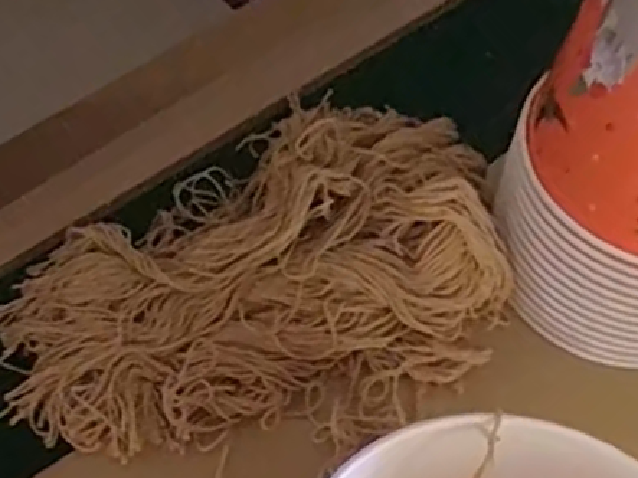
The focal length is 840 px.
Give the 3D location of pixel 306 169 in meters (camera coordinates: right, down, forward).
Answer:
(-0.009, -0.041, 0.517)

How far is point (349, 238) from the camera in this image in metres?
0.499

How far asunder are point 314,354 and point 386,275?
0.198ft

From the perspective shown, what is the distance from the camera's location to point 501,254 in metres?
0.494

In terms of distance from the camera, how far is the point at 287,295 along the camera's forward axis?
18.95 inches

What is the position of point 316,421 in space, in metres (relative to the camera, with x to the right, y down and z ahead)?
(-0.002, 0.106, 0.482)

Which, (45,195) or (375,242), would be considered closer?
(375,242)

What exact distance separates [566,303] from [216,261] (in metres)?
0.206

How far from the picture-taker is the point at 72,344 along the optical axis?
0.486 metres

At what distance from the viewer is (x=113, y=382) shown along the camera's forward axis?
47.2 cm

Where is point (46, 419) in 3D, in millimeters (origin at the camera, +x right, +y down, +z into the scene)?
(-161, 107, 479)

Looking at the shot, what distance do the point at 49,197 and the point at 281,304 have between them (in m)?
0.204

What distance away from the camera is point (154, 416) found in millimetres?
469

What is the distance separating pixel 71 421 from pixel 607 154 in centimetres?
31.8

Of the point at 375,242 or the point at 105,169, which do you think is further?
the point at 105,169

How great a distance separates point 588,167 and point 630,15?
0.250 ft

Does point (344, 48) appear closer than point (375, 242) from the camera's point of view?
No

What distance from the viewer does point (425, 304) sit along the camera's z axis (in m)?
0.477

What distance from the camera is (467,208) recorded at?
0.487 m

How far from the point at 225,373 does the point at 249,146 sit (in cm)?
19.4

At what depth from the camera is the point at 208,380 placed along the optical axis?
0.468 m

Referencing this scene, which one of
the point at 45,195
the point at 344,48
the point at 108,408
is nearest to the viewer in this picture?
the point at 108,408

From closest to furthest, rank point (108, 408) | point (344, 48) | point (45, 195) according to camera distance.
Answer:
1. point (108, 408)
2. point (45, 195)
3. point (344, 48)
